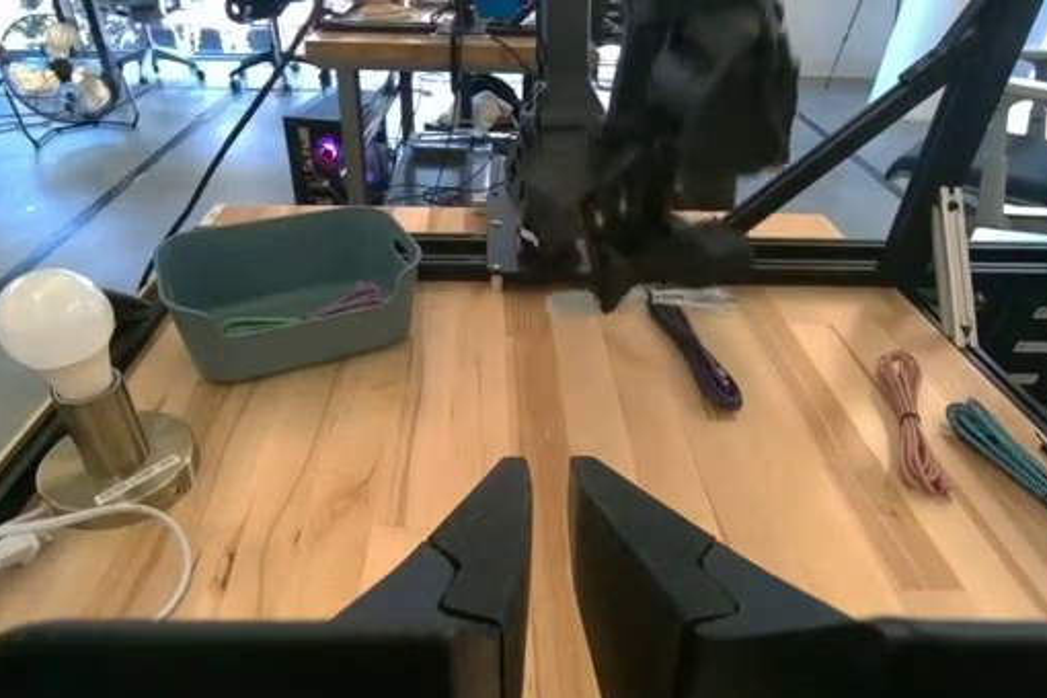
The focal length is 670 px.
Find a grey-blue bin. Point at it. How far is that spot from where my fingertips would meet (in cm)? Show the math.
Where the fingertips would meet: pixel (553, 491), depth ~ 11.0 cm
Grey-blue bin: pixel (265, 267), depth ~ 62.0 cm
Ahead = object depth - fingertip depth = 62.0 - 11.0 = 51.0 cm
Right of the fingertips ~ -22.1 cm
Down from the fingertips ~ -11.9 cm
Straight-line distance = sqrt(ahead**2 + right**2 + down**2) = sqrt(51.0**2 + (-22.1)**2 + (-11.9)**2) = 56.8 cm
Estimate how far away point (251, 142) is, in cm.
360.5
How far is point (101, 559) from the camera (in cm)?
40.2
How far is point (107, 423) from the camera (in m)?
0.414
